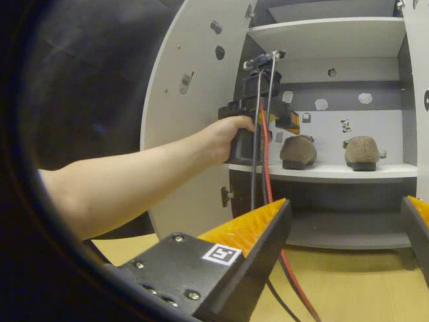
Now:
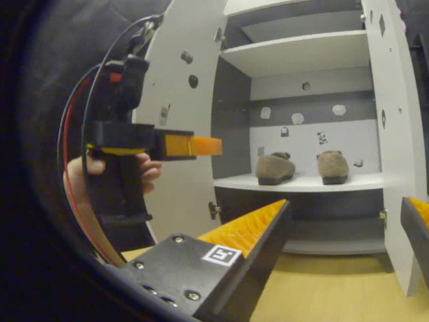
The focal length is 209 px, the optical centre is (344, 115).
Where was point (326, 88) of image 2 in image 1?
[352, 76]
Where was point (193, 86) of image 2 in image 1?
[219, 58]
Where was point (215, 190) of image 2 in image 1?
[230, 173]
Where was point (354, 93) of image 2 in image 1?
[381, 83]
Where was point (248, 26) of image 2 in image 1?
[276, 8]
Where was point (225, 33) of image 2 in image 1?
[254, 10]
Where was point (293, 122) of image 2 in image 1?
[317, 107]
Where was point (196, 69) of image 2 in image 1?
[224, 40]
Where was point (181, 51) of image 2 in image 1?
[211, 20]
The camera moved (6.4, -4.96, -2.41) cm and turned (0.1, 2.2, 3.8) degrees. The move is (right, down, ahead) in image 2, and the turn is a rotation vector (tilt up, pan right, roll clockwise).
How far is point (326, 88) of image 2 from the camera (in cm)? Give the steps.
In image 1: (352, 76)
Lens distortion: too large to triangulate
Depth ≈ 81.6 cm
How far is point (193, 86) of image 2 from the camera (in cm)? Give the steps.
In image 1: (219, 58)
Lens distortion: too large to triangulate
Depth ≈ 44.2 cm
